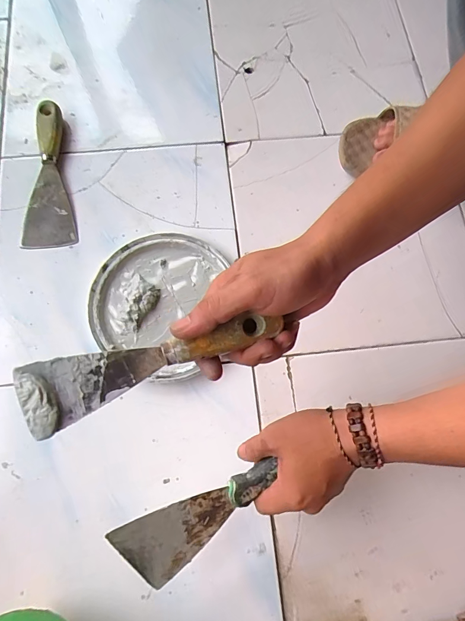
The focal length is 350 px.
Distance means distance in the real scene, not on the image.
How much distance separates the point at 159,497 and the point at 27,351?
8.87 inches

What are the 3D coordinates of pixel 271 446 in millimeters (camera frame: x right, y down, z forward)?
(33, 115, 299)

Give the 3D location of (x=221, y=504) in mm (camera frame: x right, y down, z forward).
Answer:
(-10, 173, 314)

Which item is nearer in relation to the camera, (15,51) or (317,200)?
(317,200)

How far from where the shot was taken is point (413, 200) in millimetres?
257

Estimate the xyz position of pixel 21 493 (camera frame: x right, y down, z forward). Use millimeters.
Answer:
(-224, 194, 374)

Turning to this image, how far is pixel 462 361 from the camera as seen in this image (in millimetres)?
423

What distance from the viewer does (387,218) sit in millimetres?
256

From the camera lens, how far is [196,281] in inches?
16.97

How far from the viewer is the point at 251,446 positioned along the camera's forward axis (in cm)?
32.0

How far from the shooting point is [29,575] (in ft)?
1.159

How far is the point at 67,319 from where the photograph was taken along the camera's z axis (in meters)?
0.427

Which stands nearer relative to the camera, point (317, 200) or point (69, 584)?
point (69, 584)

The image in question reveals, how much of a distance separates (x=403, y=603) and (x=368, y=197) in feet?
1.303

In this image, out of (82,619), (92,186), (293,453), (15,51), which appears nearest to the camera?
(293,453)

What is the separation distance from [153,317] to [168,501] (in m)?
0.199

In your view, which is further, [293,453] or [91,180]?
[91,180]

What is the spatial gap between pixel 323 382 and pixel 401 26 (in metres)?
0.584

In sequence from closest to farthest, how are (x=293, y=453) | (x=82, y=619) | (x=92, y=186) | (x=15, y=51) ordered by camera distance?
(x=293, y=453) < (x=82, y=619) < (x=92, y=186) < (x=15, y=51)

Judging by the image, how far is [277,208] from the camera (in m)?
0.464

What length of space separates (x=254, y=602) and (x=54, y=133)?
0.603 meters

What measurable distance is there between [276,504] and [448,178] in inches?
11.41

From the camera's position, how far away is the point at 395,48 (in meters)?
0.560
